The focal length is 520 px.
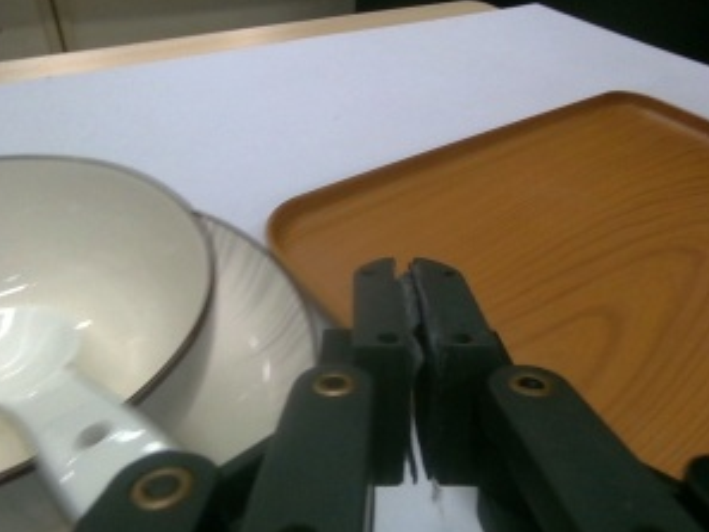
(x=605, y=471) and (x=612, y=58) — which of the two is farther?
(x=612, y=58)

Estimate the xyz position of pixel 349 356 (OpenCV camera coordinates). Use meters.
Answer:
(-0.001, 0.014, 0.082)

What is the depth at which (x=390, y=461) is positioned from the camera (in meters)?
0.08

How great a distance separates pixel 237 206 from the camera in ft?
0.92

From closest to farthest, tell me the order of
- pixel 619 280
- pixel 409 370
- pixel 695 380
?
pixel 409 370, pixel 695 380, pixel 619 280

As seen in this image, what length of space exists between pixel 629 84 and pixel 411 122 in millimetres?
252

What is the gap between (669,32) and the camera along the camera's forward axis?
114.2 cm

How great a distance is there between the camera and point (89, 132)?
0.32 meters

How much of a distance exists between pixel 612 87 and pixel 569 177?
206 mm

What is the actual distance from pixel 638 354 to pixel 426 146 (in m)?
0.19

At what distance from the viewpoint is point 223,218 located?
272mm

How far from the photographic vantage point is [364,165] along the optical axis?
1.074 feet

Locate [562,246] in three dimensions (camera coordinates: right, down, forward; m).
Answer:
(0.111, -0.010, 0.277)

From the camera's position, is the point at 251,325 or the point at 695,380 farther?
the point at 695,380

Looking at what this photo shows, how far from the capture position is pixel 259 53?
448 millimetres

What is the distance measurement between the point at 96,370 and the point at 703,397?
23.0 cm

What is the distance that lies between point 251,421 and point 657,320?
0.632 ft

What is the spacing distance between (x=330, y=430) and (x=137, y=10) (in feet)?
5.31

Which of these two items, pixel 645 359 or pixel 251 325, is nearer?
pixel 251 325

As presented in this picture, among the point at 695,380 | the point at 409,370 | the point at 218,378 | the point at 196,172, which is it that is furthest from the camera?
the point at 196,172

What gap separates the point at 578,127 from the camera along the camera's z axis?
39.6cm

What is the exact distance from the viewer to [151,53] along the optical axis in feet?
1.54

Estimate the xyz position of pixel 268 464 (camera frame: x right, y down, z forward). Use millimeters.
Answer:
(-9, 22, 56)
